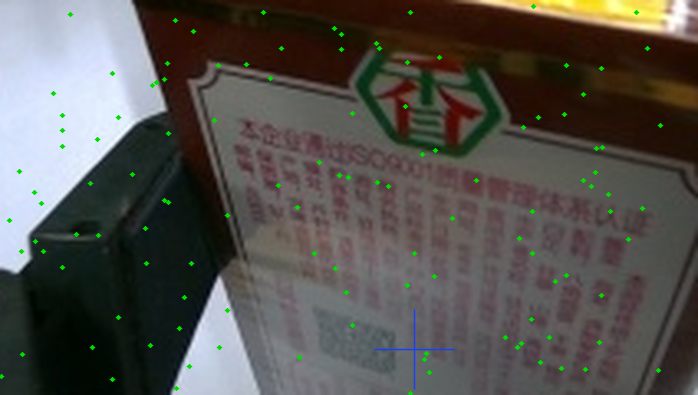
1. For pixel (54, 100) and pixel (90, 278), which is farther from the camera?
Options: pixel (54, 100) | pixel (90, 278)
pixel (54, 100)
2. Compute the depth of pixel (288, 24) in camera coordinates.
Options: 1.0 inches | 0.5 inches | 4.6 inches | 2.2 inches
2.2 inches
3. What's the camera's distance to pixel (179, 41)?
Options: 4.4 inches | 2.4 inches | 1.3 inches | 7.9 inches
2.4 inches
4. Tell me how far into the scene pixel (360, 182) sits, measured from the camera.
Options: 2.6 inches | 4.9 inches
2.6 inches
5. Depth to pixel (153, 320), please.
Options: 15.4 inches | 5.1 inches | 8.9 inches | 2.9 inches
2.9 inches
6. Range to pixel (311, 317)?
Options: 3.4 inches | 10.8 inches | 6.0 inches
3.4 inches
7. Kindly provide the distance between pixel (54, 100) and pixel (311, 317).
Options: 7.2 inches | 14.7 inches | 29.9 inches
7.2 inches
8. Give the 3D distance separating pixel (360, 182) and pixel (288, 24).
0.6 inches
